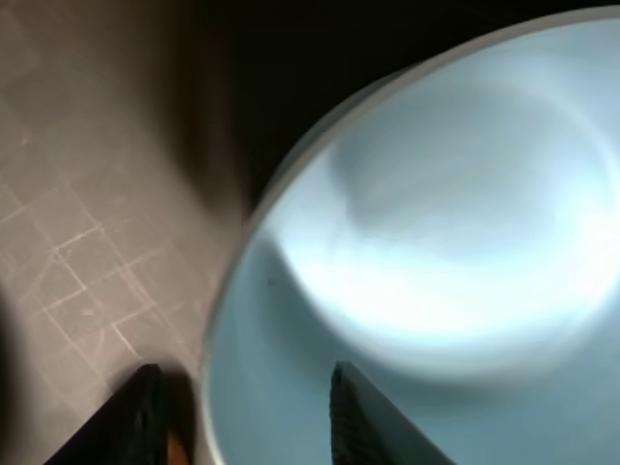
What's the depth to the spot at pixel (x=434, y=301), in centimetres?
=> Somewhere near 13.8 centimetres.
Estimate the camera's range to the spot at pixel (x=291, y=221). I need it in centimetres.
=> It's about 11.9 centimetres away.
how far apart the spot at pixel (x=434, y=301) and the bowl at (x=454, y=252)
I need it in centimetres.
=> Close to 1.4 centimetres.
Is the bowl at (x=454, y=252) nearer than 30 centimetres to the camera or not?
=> yes
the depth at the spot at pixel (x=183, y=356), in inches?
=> Estimated at 5.6 inches.
